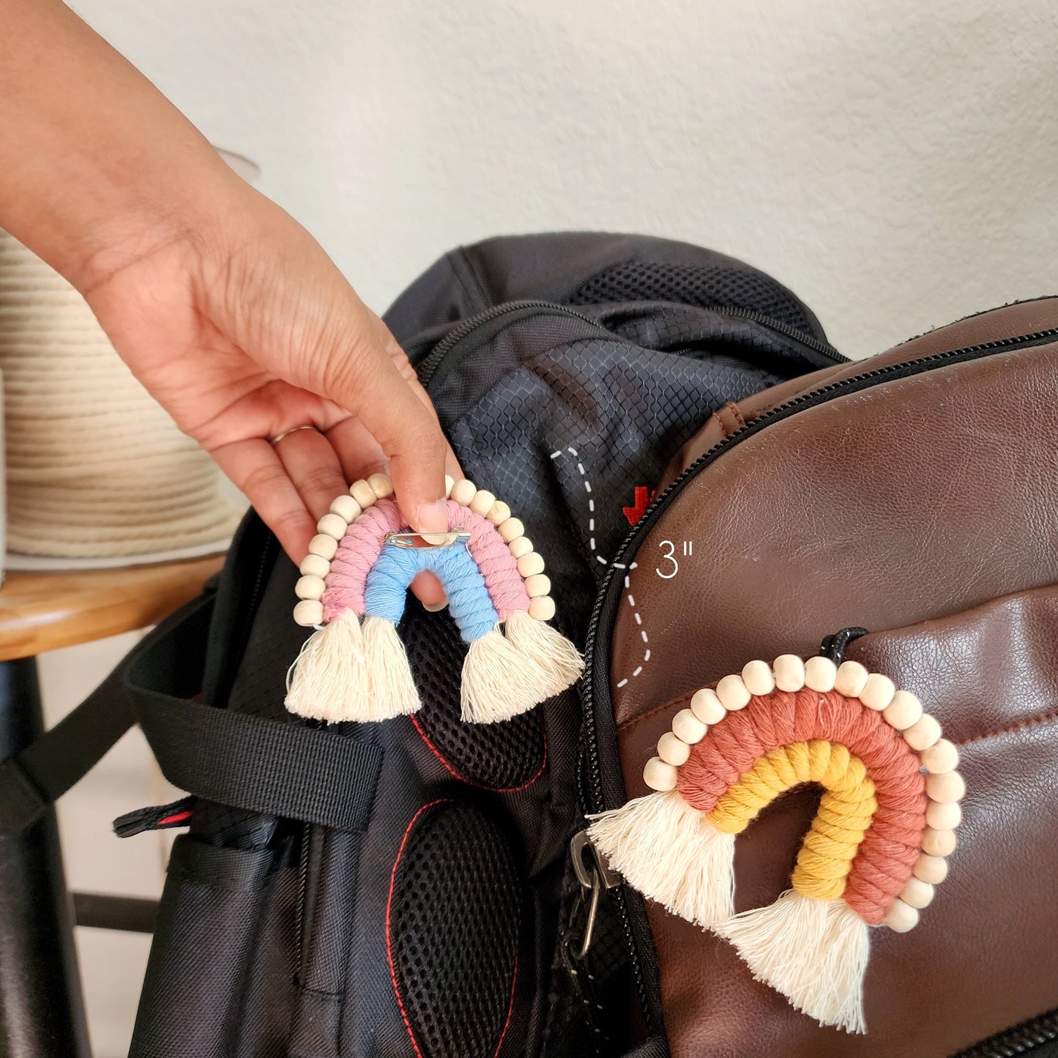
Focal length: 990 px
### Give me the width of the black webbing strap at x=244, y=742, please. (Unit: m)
The black webbing strap at x=244, y=742: about 0.029 m.

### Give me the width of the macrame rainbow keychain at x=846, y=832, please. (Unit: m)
The macrame rainbow keychain at x=846, y=832: about 0.082 m.

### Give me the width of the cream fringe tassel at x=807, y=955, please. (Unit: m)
The cream fringe tassel at x=807, y=955: about 0.039 m.

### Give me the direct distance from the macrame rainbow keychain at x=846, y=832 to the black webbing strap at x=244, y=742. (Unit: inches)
Just about 6.6 in.

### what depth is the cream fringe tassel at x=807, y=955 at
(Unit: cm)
Somewhere near 26.0 cm.

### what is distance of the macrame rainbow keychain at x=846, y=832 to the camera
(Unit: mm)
The depth is 260 mm.

